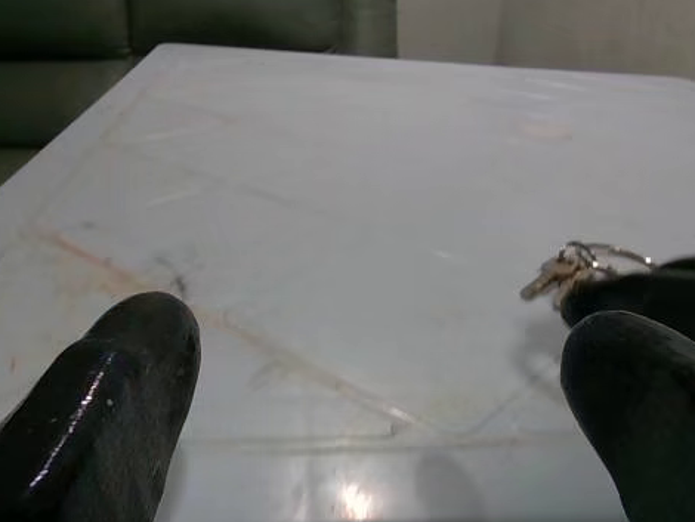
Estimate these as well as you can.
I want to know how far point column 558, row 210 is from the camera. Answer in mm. It's 361 millimeters away.
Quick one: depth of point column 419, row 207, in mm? Estimated at 354 millimeters.
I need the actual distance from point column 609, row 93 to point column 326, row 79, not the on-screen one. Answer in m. roughly 0.339 meters
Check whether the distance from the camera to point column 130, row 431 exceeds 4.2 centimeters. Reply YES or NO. YES
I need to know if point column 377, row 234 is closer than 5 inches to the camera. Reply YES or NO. NO
